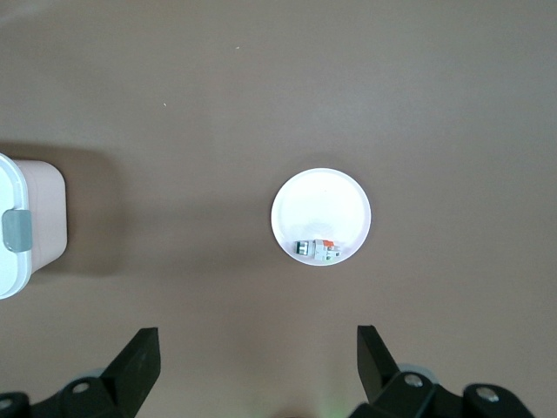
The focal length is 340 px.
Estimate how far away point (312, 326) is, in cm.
68.1
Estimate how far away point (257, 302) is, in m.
0.677
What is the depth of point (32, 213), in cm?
52.7
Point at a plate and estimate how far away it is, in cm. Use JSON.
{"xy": [322, 204], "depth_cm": 63.2}
